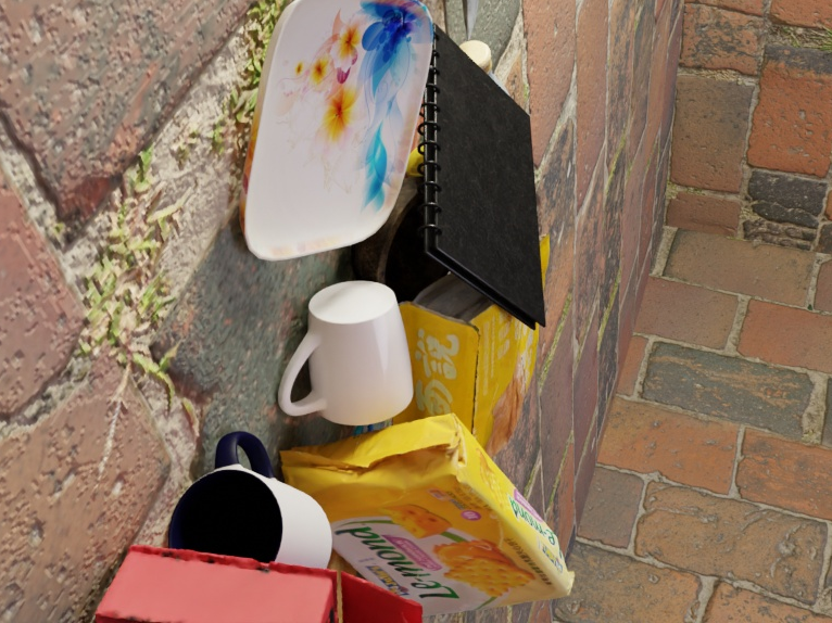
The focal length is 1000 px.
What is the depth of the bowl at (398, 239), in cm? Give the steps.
Endpoints: (423, 187), (352, 276)
Physical span ≈ 9.6 cm
Apparent span = √((423 − 352)² + (276 − 187)²) = 114 px
Distance = focal length × physical span ÷ apparent span = 1000 × 9.6 ÷ 114 = 84.2 cm
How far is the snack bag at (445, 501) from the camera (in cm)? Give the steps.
Endpoints: (282, 453), (571, 587)
Physical span ≈ 26.0 cm
Apparent span = √((571 − 282)² + (587 − 453)²) = 319 px
Distance = focal length × physical span ÷ apparent span = 1000 × 26.0 ÷ 319 = 81.5 cm
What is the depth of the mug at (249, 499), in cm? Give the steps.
Endpoints: (168, 530), (332, 531)
Physical span ≈ 11.1 cm
Apparent span = √((332 − 168)² + (531 − 530)²) = 164 px
Distance = focal length × physical span ÷ apparent span = 1000 × 11.1 ÷ 164 = 67.7 cm
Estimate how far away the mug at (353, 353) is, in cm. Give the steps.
Endpoints: (344, 281), (344, 426)
Physical span ≈ 11.2 cm
Apparent span = 426 − 281 = 145 px
Distance = focal length × physical span ÷ apparent span = 1000 × 11.2 ÷ 145 = 77.2 cm
